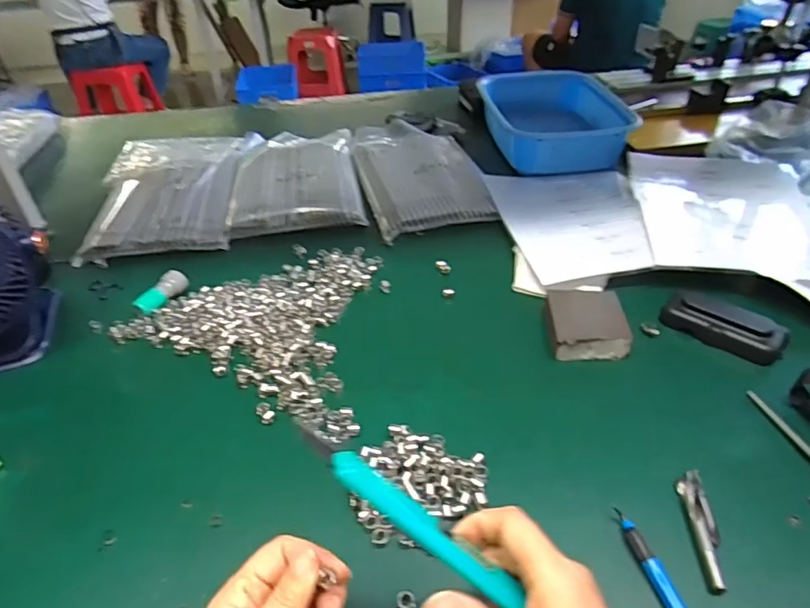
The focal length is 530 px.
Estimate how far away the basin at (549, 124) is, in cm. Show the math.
Opposite edges: (487, 130), (641, 118)
Physical size ≈ 25.4 cm
Size in the image = √((641 - 487)² + (130 - 118)²) = 154 px
Distance from the camera = focal length × physical size / size in the image = 530 × 25.4 / 154 = 87.4 cm
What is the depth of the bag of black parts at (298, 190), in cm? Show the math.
Opposite edges: (228, 222), (369, 222)
Physical size ≈ 22.2 cm
Size in the image = 369 - 228 = 141 px
Distance from the camera = focal length × physical size / size in the image = 530 × 22.2 / 141 = 83.4 cm
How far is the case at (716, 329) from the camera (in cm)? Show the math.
Opposite edges: (666, 302), (784, 350)
Physical size ≈ 12.0 cm
Size in the image = √((784 - 666)² + (350 - 302)²) = 127 px
Distance from the camera = focal length × physical size / size in the image = 530 × 12.0 / 127 = 50.1 cm
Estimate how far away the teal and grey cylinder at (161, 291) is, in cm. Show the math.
Opposite edges: (141, 311), (183, 273)
Physical size ≈ 6.2 cm
Size in the image = √((183 - 141)² + (311 - 273)²) = 57 px
Distance from the camera = focal length × physical size / size in the image = 530 × 6.2 / 57 = 57.6 cm
